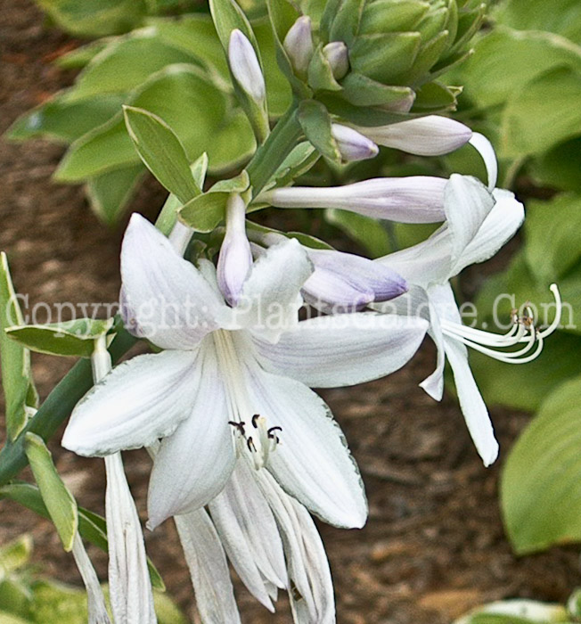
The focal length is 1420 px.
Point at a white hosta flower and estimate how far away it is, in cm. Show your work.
Location: (236, 381)
Edges: (116, 367), (402, 365)
Span in the image = sqrt((402 - 116)^2 + (367 - 365)^2) = 286 px
True span: about 5.8 cm
Depth = focal length * true span / span in the image = 1420 * 5.8 / 286 = 28.8 cm
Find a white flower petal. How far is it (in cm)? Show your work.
Location: (195, 448)
Edges: (156, 525), (211, 340)
Span in the image = sqrt((211 - 156)^2 + (525 - 340)^2) = 193 px
True span: about 3.9 cm
Depth = focal length * true span / span in the image = 1420 * 3.9 / 193 = 28.7 cm
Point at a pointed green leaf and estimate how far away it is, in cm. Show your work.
Location: (53, 489)
Edges: (28, 432), (71, 549)
Span in the image = sqrt((71 - 28)^2 + (549 - 432)^2) = 125 px
True span: about 2.7 cm
Depth = focal length * true span / span in the image = 1420 * 2.7 / 125 = 30.7 cm
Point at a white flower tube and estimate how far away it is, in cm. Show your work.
Location: (372, 199)
Edges: (260, 195), (442, 199)
Span in the image = sqrt((442 - 260)^2 + (199 - 195)^2) = 182 px
True span: about 3.9 cm
Depth = focal length * true span / span in the image = 1420 * 3.9 / 182 = 30.4 cm
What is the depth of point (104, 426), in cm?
28.0
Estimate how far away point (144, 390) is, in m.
0.285
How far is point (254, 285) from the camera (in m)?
0.278
